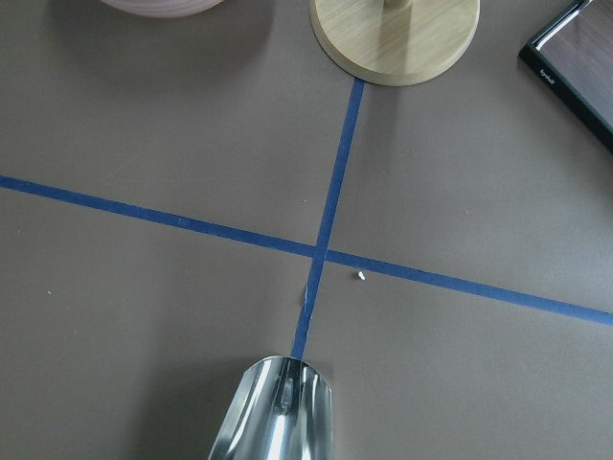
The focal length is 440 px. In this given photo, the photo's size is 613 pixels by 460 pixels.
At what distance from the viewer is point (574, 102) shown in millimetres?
380

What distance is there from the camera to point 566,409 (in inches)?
14.28

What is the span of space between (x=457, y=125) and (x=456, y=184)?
53mm

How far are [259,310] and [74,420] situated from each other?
17.4cm

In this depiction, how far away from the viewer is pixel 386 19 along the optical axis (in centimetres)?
38.5

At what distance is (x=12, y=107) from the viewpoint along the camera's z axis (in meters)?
0.389

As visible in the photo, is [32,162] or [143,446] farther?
[32,162]

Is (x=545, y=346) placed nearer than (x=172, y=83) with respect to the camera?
Yes

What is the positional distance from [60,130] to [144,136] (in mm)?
73

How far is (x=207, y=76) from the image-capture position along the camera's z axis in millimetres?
393

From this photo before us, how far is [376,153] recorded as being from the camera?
386 mm

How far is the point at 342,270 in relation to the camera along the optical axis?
0.375m

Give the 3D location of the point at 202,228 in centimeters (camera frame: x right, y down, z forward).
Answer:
(-9.0, 0.0, 37.8)

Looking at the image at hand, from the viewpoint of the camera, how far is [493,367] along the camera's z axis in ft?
1.202

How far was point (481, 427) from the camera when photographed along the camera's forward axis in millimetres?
361

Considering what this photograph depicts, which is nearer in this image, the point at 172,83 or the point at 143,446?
the point at 143,446

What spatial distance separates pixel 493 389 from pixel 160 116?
366mm

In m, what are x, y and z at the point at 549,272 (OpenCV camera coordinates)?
(0.205, 0.037, 0.375)

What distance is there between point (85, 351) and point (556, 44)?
1.577ft

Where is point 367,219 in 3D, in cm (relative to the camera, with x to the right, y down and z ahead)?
(5.1, -0.7, 38.0)

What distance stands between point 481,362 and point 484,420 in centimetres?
4.6
